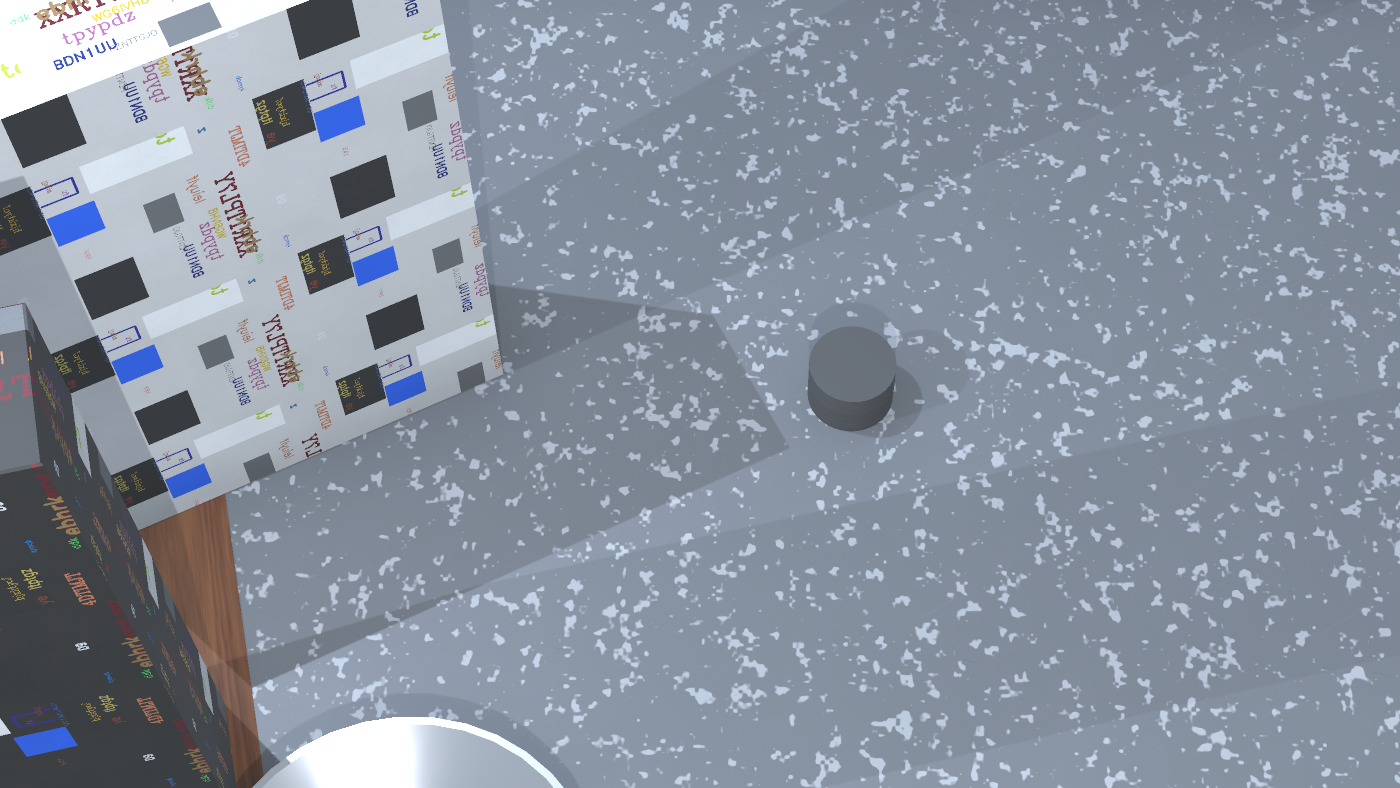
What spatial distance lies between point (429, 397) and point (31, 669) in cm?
28.3

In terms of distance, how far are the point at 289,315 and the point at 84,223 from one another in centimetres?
11.9

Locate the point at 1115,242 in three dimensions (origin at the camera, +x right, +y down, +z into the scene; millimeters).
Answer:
(185, -68, 1072)

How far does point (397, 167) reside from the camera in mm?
882

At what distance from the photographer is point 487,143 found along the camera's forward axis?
3.615 feet

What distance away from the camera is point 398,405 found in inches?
40.23

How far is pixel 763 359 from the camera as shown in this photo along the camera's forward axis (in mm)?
1045

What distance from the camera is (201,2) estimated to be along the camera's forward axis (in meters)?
0.784

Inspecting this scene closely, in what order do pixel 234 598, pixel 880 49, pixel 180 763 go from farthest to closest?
pixel 880 49 > pixel 234 598 > pixel 180 763

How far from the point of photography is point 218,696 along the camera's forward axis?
3.133 feet

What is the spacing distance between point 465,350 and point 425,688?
14.3 cm

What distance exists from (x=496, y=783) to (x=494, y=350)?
190 mm

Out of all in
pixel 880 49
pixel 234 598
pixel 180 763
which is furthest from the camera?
pixel 880 49

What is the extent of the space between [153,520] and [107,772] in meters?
0.165

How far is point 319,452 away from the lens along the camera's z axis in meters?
1.023

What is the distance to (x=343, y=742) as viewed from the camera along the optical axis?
3.079 ft

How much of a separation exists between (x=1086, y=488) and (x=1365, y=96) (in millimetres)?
248

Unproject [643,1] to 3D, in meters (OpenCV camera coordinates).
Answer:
(-0.027, -0.186, 1.140)

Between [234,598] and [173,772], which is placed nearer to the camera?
[173,772]

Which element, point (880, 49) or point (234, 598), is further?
point (880, 49)

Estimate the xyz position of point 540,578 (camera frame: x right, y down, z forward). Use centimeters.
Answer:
(-6.6, 7.6, 99.5)

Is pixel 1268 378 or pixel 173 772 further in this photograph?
pixel 1268 378

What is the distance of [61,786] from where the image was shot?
0.865 m
